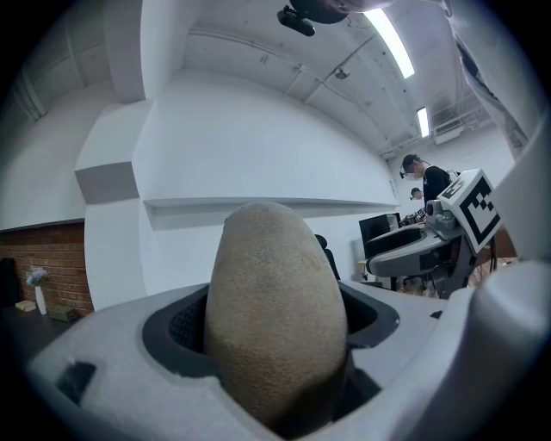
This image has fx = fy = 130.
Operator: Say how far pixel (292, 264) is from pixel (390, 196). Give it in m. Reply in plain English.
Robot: The straight-line distance between pixel (292, 264) and pixel (390, 196) is 4.104 m.
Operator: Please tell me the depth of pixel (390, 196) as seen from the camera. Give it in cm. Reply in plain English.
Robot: Pixel (390, 196) lies at roughly 277.4 cm from the camera.
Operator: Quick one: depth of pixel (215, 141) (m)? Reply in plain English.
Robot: Along the camera's viewing axis, pixel (215, 141) is 0.823 m out.
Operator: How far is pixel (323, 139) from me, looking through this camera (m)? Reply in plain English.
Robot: From the viewpoint of this photo, pixel (323, 139) is 1.584 m away.
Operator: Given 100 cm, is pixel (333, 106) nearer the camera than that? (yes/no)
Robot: No.
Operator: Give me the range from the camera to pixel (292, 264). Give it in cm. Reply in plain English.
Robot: Along the camera's viewing axis, pixel (292, 264) is 7.9 cm out.
